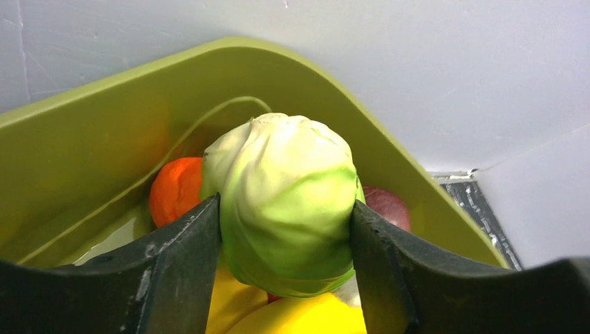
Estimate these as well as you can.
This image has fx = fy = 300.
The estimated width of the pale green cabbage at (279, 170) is 63 millimetres.
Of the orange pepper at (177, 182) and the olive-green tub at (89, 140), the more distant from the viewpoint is the orange pepper.
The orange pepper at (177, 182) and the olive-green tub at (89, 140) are 72 millimetres apart.
